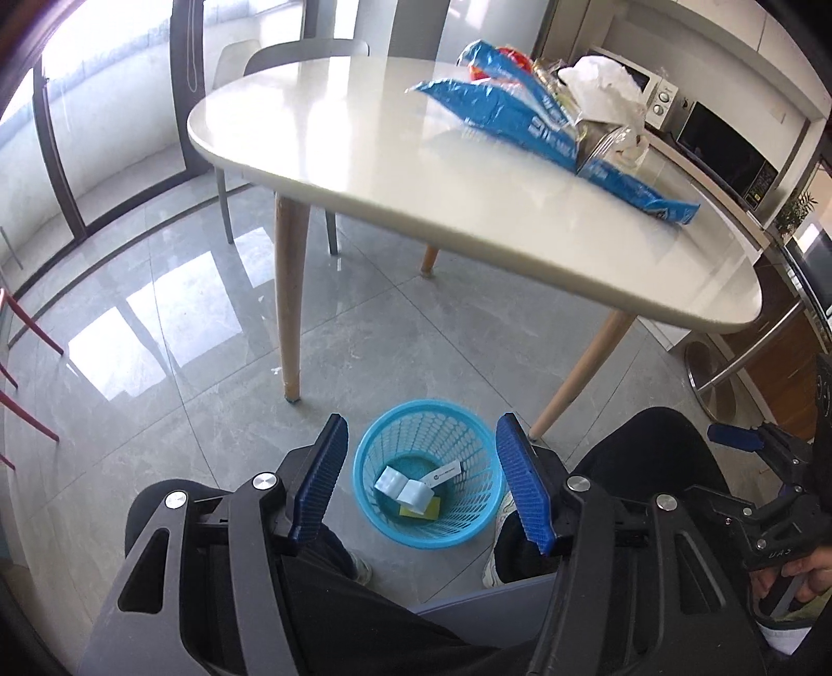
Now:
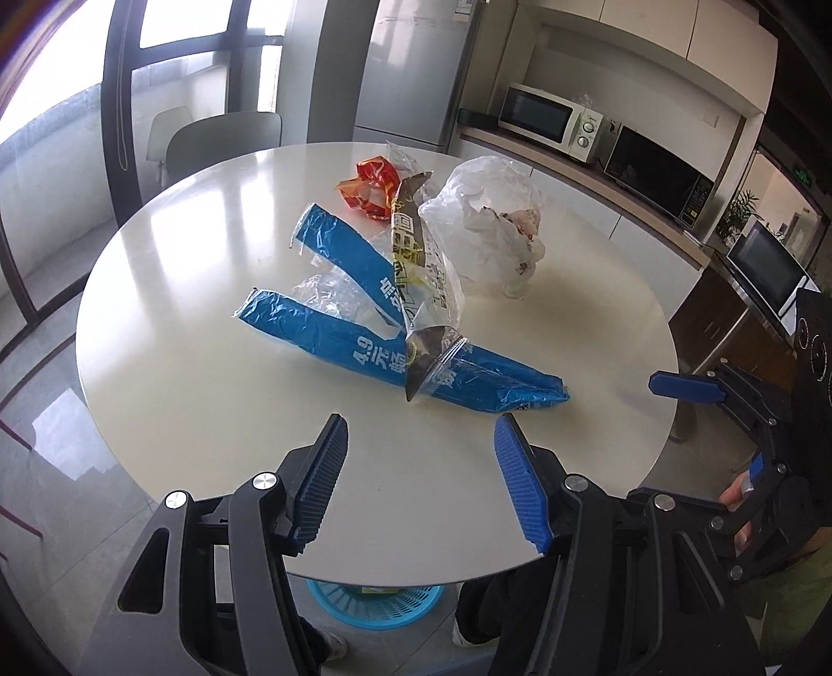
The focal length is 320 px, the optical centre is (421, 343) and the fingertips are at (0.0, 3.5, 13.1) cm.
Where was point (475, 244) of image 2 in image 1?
[607, 102]
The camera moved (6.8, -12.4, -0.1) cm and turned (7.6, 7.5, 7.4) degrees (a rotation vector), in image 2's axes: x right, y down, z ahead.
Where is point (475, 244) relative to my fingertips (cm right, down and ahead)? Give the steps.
Match in image 1: (607, 102)
Lens distortion: too large to triangulate
Depth by eye ~ 22.7 cm
Right of the camera ~ 4.0 cm
Down from the camera ~ -7.4 cm
Offset = (right, down, depth) - fingertips = (4.0, -7.4, 22.7) - (0.0, 3.5, 13.1) = (4.0, -10.9, 9.6) cm
Between the fingers? no
